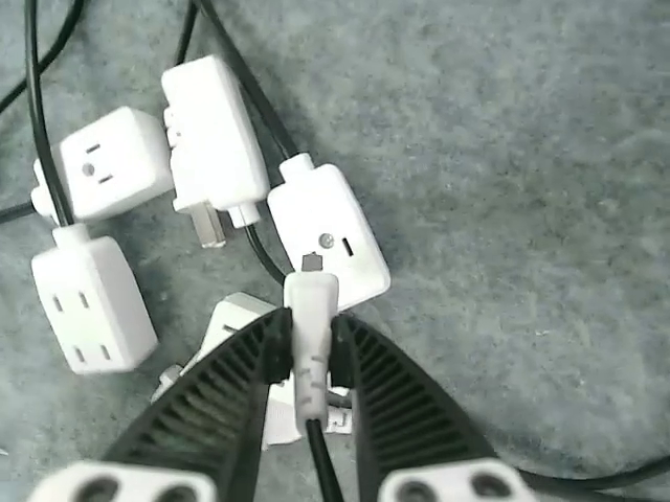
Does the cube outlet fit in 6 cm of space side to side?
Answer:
Yes
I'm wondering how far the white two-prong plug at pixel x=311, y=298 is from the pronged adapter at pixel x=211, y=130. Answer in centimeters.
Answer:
7.7 cm
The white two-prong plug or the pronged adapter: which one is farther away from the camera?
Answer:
The pronged adapter
